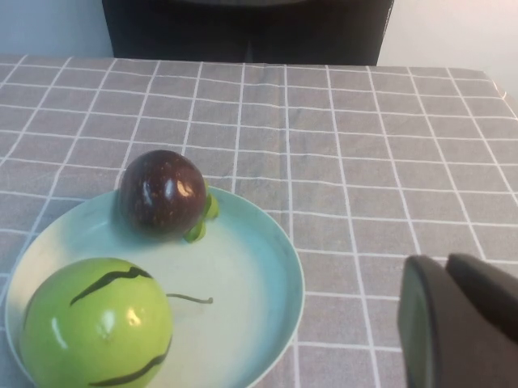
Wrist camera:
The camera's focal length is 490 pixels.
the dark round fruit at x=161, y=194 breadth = 6.2 cm
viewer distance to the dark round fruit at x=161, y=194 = 33.3 cm
